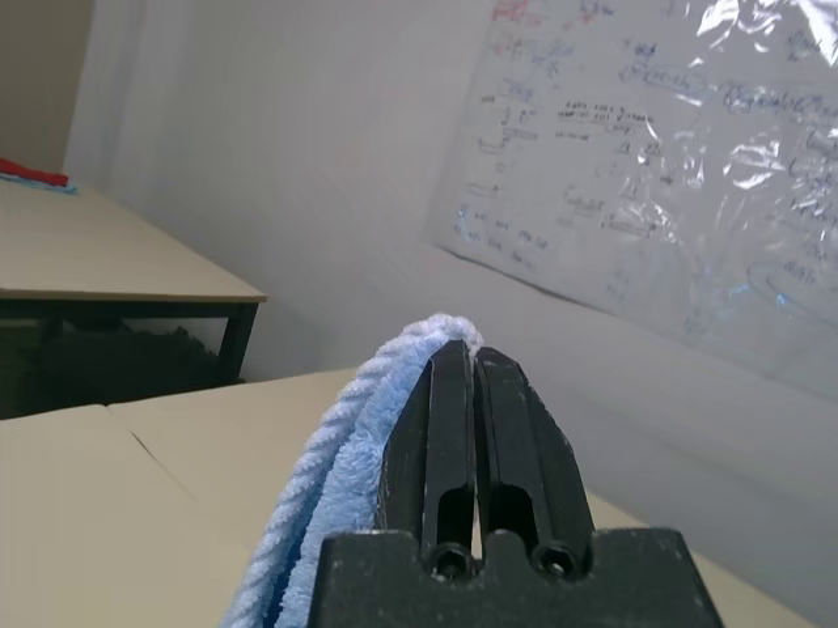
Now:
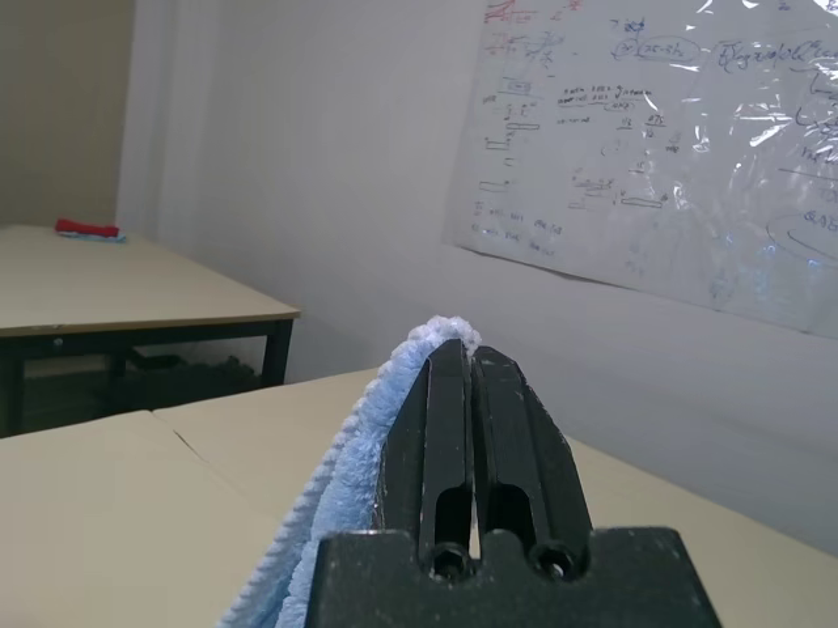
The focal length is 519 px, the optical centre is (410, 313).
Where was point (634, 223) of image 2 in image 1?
[619, 248]
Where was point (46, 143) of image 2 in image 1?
out of view
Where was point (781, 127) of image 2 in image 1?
[772, 175]
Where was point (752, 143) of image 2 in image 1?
[743, 185]
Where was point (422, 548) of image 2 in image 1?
on the gripper
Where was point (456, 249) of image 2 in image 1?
[435, 249]
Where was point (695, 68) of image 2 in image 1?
[699, 103]
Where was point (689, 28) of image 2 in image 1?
[698, 61]
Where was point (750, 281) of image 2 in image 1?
[725, 321]
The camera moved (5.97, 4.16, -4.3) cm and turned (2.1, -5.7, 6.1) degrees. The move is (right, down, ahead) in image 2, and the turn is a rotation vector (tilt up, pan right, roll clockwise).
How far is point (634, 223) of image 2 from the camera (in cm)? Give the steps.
In image 1: (619, 248)
Lens distortion: small
With the camera's turn undone = (619, 248) rotated by (-2.1, 5.7, -6.1) degrees = (673, 239)
Parallax in x = 673 - 634 = 39 px
Pixels from centre = 673 - 410 = 263 px
Depth = (focal length × move right - pixels from centre × move ahead) / parallax = (519 × 5.97 - 263 × (-4.3)) / 39 = (3098.43 - (-1130.9)) / 39 = 4229.33 / 39 = 108.4 cm
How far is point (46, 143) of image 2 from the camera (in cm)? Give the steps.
In image 1: out of view, so can't triangulate
Depth by eye ≈ 194.3 cm
